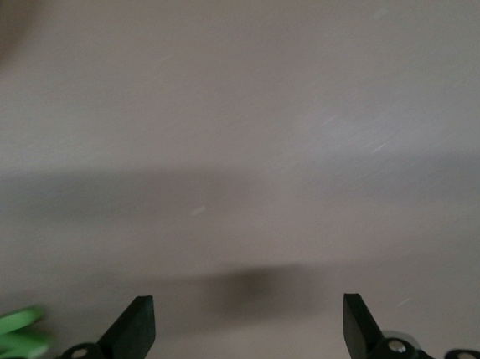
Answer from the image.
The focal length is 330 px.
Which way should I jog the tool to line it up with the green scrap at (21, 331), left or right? Pretty sure it's left.
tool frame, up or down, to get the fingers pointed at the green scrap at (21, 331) Move the gripper down.
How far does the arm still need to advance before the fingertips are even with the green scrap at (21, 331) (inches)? 1.1 inches along the approach axis.
